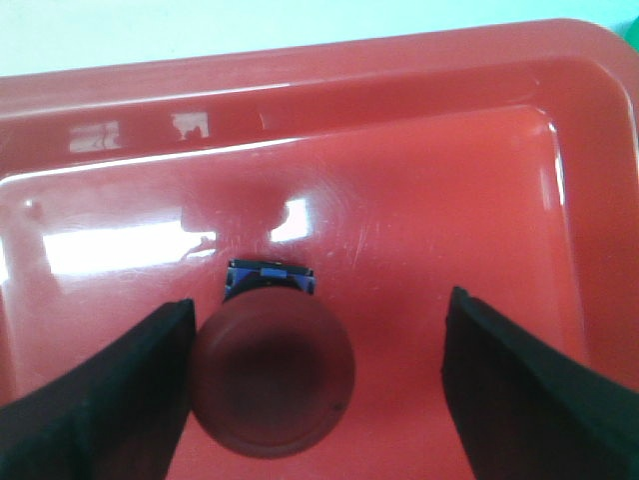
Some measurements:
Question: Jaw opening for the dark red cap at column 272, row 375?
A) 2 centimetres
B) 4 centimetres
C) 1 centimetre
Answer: B) 4 centimetres

